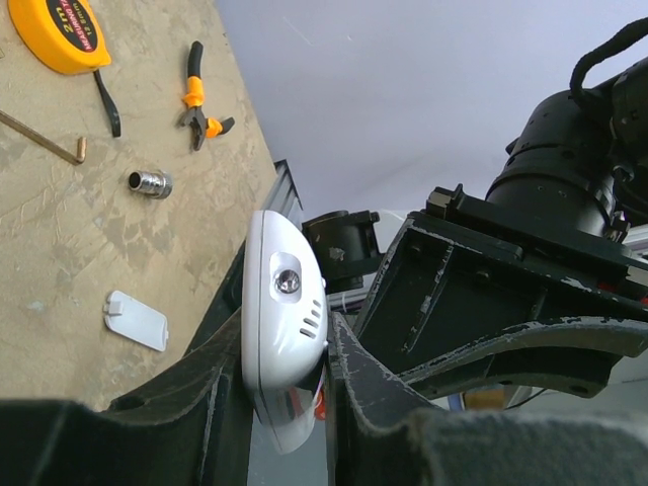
### What's the depth to the spot at 2,278 in inches? Number only.
8.1

### please estimate depth for the spot at 349,23
I need it in inches. Number only.
26.3

### Checking: how far is the spot at 19,380 from my camera right now in inches? Number only.
7.9

### Find the depth of the spot at 256,330. I need it in inches. Number only.
3.6

### How far off is the spot at 256,330 from the spot at 71,367 in inches? Number only.
7.6

### how far between the spot at 517,344 and the spot at 19,380
I need it in inches. Number only.
8.8

